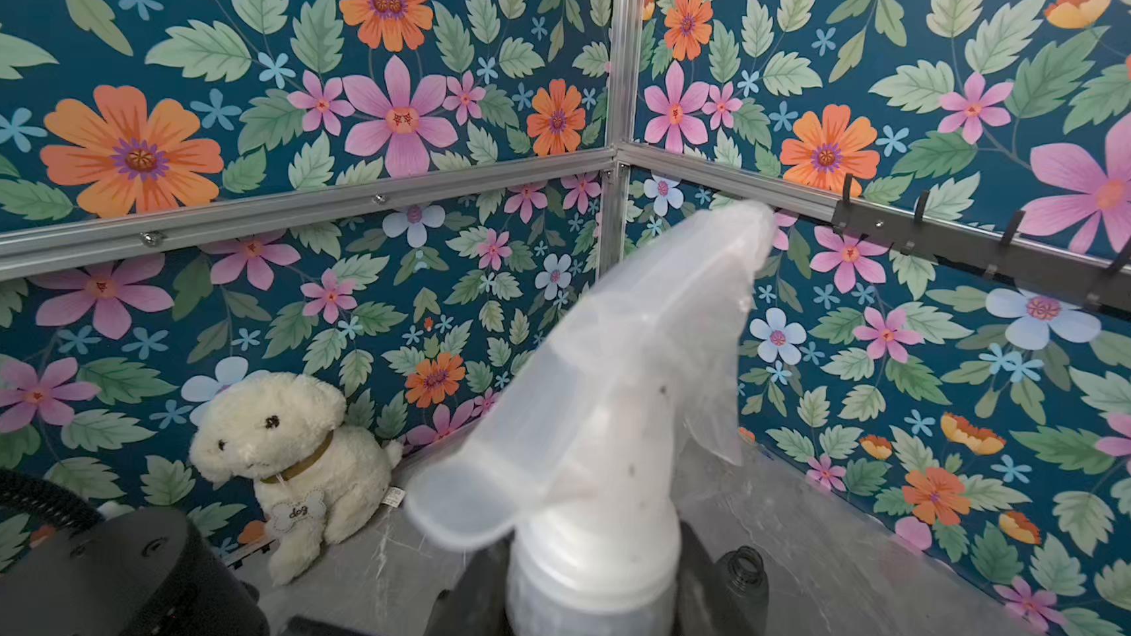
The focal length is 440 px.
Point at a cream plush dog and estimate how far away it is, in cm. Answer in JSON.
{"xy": [272, 434], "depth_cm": 49.7}
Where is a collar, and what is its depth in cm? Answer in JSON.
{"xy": [298, 467], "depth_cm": 52.6}
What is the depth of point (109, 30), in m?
0.364
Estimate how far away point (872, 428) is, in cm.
62.0
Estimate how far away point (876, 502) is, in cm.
63.9
